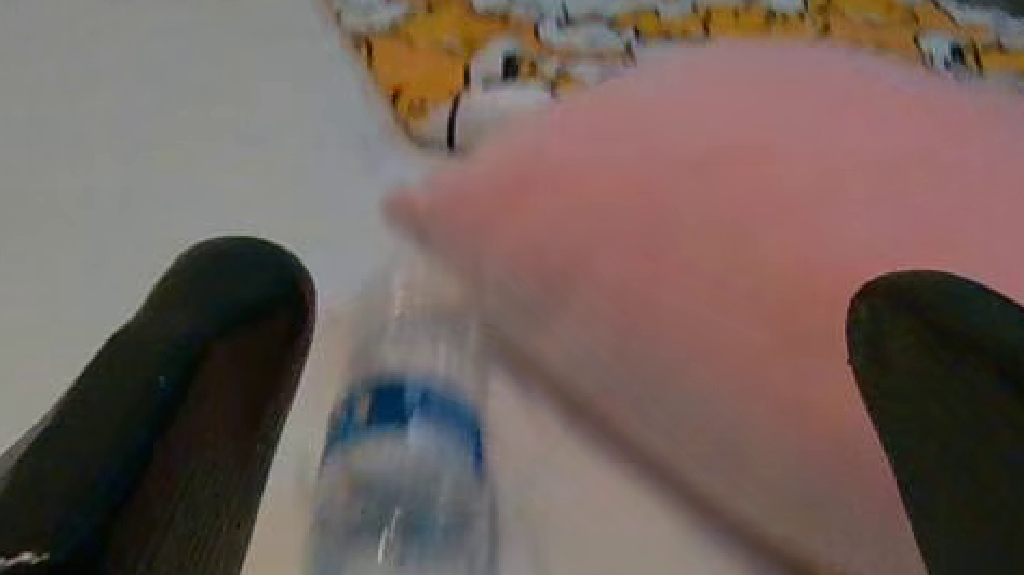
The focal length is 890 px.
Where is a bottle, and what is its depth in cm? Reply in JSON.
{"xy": [400, 545], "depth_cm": 27.9}
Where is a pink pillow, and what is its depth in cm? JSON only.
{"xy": [675, 232], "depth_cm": 31.6}
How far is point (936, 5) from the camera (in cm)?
104.6
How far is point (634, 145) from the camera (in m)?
0.352
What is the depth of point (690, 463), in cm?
32.1
